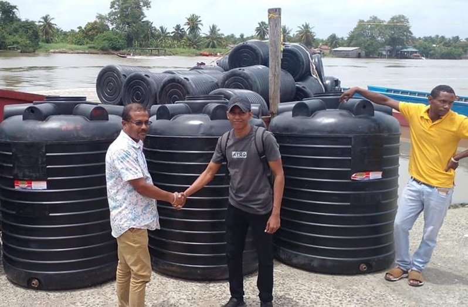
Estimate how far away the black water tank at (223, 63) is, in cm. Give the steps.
Opposite edges: (225, 55), (225, 71)
Actual size ≈ 36.1 cm
Size in pixels = 71 - 55 = 16 px
Focal length ≈ 480 px
Depth = focal length * actual size / size in pixels = 480 * 36.1 / 16 = 1083.0 cm
